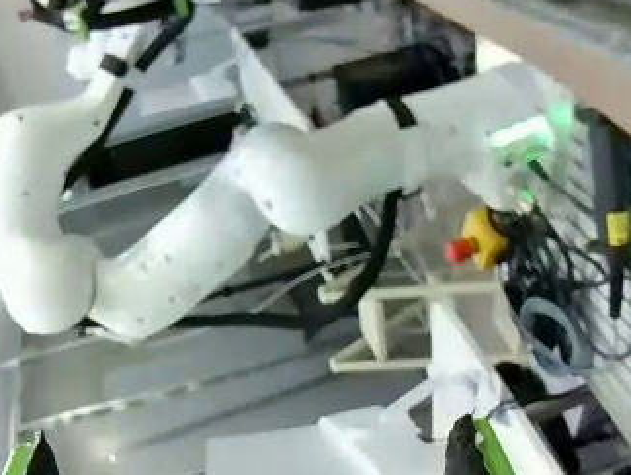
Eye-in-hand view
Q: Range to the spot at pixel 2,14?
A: 518 centimetres.
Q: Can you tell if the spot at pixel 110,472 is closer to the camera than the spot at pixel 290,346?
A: Yes.
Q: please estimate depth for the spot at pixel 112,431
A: 367 centimetres.
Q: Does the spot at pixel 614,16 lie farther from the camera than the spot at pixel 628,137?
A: No.
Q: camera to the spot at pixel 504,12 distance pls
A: 65 centimetres.
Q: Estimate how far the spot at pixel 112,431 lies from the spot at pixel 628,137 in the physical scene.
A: 346 centimetres.
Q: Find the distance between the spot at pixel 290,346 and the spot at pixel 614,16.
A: 368 centimetres.
